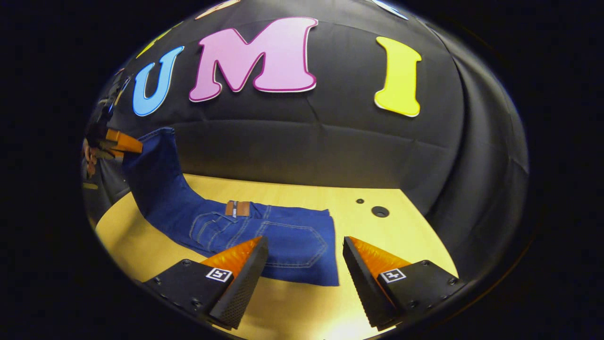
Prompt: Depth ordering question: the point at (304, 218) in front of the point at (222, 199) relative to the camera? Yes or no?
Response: yes

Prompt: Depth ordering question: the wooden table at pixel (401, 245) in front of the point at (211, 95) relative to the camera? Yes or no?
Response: yes

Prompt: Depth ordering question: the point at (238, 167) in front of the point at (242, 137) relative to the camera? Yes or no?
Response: no

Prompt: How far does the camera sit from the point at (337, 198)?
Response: 0.443 m

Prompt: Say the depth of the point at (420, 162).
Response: 0.397 m

